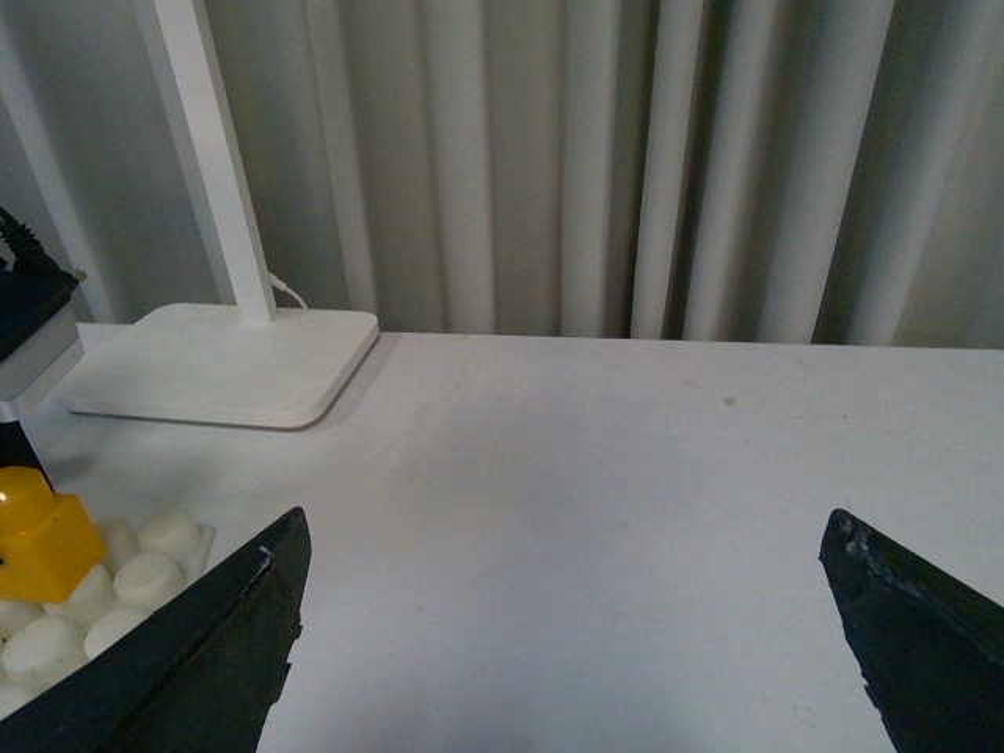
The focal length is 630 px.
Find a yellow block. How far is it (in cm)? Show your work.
Position in the image: (50, 545)
Edges: (51, 490), (51, 601)
Apparent size = 601 − 490 = 111 px
Actual size ≈ 4.7 cm
Distance = focal length × actual size / apparent size = 630 × 4.7 / 111 = 26.7 cm
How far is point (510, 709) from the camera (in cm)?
25.3
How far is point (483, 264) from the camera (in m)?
0.546
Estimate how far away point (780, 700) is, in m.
0.254
